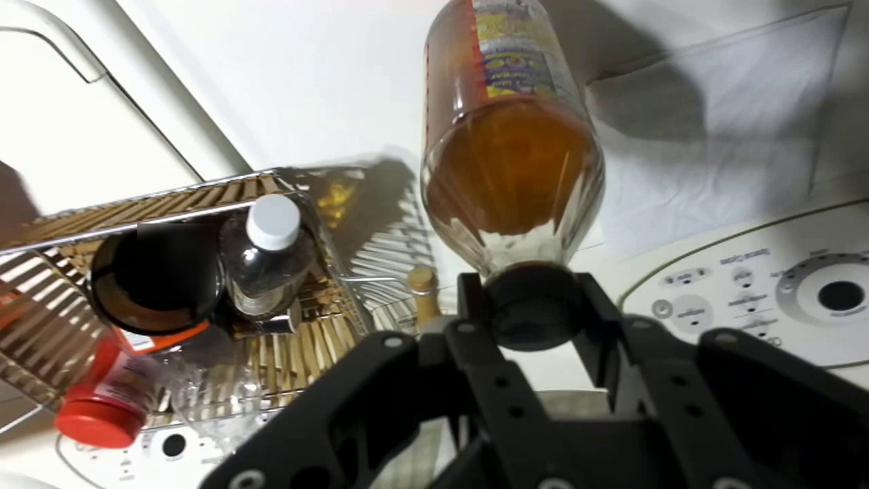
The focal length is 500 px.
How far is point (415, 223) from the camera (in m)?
0.478
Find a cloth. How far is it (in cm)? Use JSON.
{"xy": [704, 113], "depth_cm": 37.3}
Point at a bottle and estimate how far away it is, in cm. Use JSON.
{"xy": [511, 177], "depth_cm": 16.6}
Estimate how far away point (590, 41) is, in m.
0.360
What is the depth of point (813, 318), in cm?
43.5
